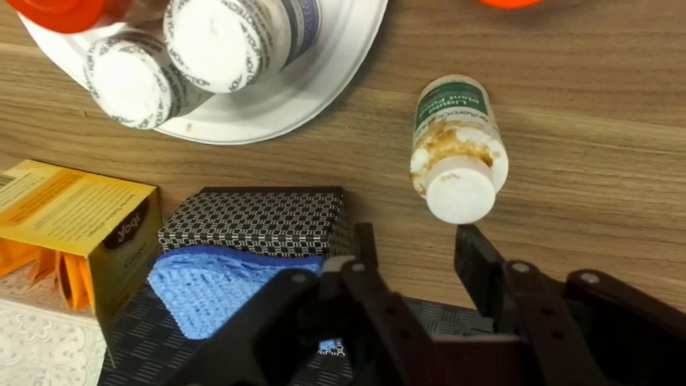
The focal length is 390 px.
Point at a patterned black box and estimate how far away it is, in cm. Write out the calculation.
Location: (272, 221)
Edge pixels: (165, 223), (345, 221)
Size in pixels = √((345 - 165)² + (223 - 221)²) = 180 px
Actual size ≈ 11.8 cm
Depth = focal length · actual size / size in pixels = 390 · 11.8 / 180 = 25.6 cm
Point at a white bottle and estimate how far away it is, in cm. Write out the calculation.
Location: (458, 165)
Edge pixels: (413, 145), (505, 154)
Size in pixels = √((505 - 413)² + (154 - 145)²) = 92 px
Actual size ≈ 3.8 cm
Depth = focal length · actual size / size in pixels = 390 · 3.8 / 92 = 16.1 cm
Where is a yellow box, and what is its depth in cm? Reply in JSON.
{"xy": [79, 216], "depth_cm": 26.8}
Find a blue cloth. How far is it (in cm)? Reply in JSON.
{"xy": [206, 277], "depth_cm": 23.2}
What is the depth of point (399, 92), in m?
0.23
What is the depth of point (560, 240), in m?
0.27
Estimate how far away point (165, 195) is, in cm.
31.3
